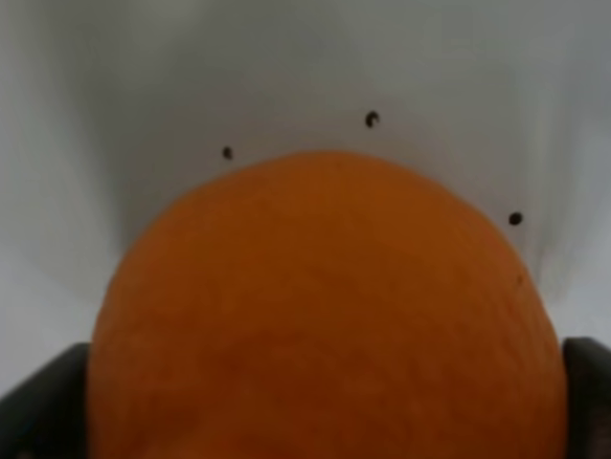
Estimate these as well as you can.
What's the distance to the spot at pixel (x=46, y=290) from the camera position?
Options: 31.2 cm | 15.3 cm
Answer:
15.3 cm
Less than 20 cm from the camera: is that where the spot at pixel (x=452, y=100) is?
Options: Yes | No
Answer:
Yes
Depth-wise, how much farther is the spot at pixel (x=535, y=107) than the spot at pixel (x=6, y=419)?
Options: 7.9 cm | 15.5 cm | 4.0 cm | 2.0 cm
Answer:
4.0 cm
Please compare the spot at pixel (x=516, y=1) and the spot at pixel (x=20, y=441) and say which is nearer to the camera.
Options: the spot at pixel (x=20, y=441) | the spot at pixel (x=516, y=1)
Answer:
the spot at pixel (x=20, y=441)
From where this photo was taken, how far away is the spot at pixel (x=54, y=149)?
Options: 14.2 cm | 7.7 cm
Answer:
14.2 cm
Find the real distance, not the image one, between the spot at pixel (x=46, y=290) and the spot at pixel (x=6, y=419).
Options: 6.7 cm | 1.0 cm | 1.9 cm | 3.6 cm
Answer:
6.7 cm
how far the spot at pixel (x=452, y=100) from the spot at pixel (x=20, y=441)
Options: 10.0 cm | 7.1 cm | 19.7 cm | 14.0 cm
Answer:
10.0 cm
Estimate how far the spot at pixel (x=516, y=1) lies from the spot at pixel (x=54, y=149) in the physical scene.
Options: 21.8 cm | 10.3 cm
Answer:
10.3 cm
